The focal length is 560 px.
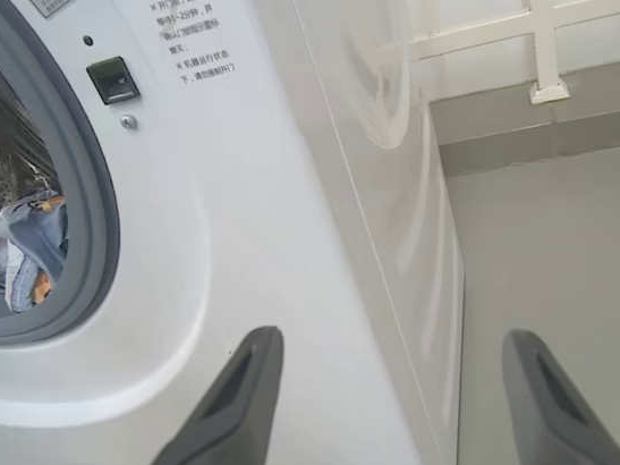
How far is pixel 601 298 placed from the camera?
626 mm

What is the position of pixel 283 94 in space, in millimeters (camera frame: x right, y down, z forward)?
(-10, -64, 264)

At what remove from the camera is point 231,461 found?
79 mm

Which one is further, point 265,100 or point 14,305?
point 14,305

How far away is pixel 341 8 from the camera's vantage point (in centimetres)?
34.9

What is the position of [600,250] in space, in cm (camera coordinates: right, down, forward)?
(39.0, 2.4, 69.9)

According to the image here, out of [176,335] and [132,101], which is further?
[176,335]

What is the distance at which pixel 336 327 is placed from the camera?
13.06 inches

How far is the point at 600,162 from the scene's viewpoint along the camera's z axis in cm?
86.8

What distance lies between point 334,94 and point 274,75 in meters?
0.067

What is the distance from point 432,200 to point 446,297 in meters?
0.103

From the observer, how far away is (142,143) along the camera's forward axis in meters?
0.315

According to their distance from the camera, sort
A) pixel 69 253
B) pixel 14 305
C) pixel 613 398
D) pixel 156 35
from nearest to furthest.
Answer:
pixel 156 35 → pixel 69 253 → pixel 14 305 → pixel 613 398

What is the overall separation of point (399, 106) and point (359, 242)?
19.0 cm

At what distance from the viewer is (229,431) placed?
79 mm

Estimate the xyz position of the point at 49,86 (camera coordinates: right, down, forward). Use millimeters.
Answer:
(-135, -76, 310)

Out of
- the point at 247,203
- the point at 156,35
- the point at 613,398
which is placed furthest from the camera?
the point at 613,398

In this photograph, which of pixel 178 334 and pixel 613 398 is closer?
pixel 178 334

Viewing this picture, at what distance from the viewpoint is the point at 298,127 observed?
0.271 meters

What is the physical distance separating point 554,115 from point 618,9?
19.5 centimetres

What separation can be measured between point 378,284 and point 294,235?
76mm

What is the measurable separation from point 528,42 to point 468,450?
0.728 m

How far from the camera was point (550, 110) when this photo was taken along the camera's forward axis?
2.974ft
